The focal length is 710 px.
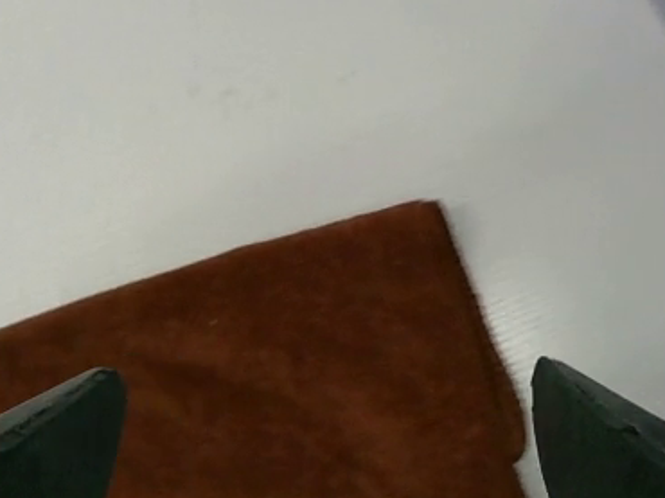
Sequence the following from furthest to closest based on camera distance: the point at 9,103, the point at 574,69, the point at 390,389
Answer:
the point at 9,103 > the point at 574,69 > the point at 390,389

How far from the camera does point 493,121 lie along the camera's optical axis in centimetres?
33.9

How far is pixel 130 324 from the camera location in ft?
1.070

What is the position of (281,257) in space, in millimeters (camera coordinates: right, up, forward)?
(-24, -4, 327)

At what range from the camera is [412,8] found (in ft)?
1.194

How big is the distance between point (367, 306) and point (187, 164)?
0.117 metres

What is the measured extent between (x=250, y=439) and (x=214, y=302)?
0.064 m

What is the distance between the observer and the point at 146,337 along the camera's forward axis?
1.059 ft

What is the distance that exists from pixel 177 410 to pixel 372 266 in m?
0.107

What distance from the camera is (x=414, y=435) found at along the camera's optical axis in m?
0.296

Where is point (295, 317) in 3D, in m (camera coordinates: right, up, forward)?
(-0.017, -0.030, 0.318)

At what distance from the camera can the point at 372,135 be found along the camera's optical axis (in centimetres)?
34.5

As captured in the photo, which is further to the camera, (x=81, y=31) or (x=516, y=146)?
(x=81, y=31)

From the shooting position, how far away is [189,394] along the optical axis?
0.311 metres

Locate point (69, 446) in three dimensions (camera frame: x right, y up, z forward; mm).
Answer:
(-45, -33, 120)

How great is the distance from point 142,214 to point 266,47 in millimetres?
106

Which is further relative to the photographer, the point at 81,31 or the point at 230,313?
the point at 81,31

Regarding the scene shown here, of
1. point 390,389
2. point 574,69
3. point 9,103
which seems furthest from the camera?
point 9,103

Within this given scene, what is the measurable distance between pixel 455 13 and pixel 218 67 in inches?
4.83

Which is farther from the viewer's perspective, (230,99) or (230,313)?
(230,99)

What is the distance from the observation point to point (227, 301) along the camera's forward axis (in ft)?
1.062

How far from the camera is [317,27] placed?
14.49 inches

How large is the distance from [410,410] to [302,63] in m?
0.180
